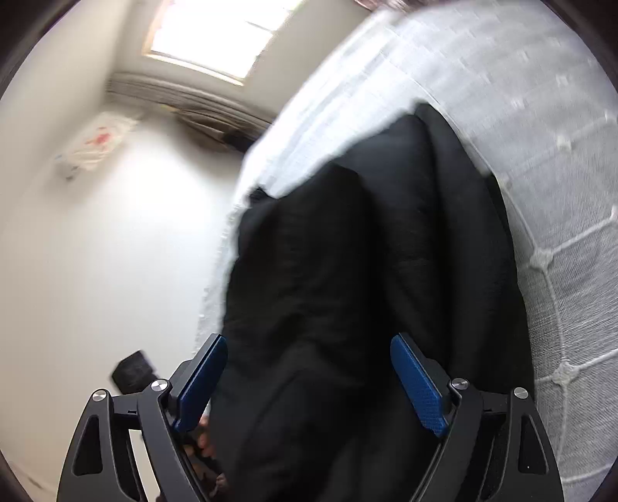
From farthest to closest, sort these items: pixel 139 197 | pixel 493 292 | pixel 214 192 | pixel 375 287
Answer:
pixel 214 192 → pixel 139 197 → pixel 375 287 → pixel 493 292

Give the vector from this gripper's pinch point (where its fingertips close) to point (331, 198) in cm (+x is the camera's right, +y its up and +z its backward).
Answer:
(1.2, 8.0, -1.5)

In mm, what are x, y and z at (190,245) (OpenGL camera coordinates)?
(-954, 187, -1722)

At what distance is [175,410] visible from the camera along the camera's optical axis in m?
0.06

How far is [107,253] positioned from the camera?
1244 millimetres

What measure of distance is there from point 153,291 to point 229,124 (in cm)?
168.3

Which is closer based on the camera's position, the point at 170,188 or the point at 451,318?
the point at 451,318

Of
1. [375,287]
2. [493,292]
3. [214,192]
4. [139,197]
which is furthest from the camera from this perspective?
[214,192]

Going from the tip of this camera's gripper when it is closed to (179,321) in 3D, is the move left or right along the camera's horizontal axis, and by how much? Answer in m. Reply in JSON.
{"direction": "left", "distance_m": 0.934}

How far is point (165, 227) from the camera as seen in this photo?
1.62m

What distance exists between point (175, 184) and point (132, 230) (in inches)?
23.11

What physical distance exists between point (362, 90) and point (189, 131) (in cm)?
233.2

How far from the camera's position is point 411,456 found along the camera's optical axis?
88 millimetres

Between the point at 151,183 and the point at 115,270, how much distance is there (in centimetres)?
81.7

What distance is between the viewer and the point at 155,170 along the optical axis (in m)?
1.66

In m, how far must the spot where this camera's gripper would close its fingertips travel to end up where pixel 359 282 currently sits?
0.04

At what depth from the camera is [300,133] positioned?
58.7 centimetres

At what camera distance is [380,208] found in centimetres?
15.1

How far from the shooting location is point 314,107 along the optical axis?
58.1cm

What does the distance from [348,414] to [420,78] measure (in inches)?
14.22

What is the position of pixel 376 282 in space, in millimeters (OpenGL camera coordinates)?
(40, -9, -141)

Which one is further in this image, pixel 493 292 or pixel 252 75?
pixel 252 75

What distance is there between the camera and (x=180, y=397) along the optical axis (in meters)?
0.07

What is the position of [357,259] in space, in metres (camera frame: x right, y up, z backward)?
(0.027, 0.005, -0.137)

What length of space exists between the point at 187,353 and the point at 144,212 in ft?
3.74

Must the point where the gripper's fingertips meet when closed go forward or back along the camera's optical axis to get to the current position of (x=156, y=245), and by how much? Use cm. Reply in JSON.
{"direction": "forward", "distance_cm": 140.4}

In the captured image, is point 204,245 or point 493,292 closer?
point 493,292
